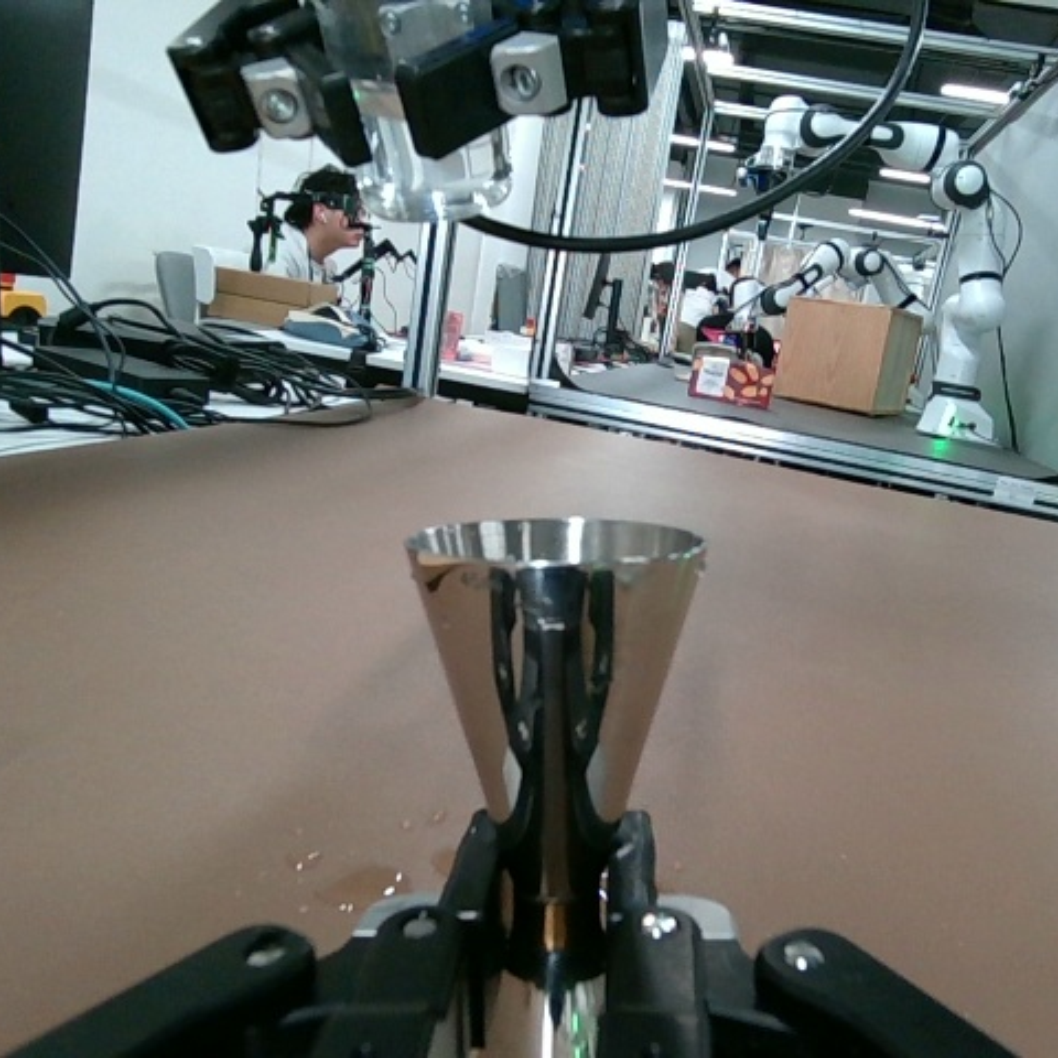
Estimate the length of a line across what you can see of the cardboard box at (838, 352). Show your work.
Real span ≈ 41.1 cm
Edge pixels: (783, 342), (910, 367)
Span in the image = √((910 - 783)² + (367 - 342)²) = 129 px
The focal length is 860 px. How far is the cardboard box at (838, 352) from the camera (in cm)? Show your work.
Distance = focal length × real span / span in the image = 860 × 41.1 / 129 = 274.0 cm
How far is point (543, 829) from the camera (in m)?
0.12
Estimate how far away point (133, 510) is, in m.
0.52
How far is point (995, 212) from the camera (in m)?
2.22
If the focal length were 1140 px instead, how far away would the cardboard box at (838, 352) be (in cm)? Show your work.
Distance = focal length × real span / span in the image = 1140 × 41.1 / 129 = 363.2 cm
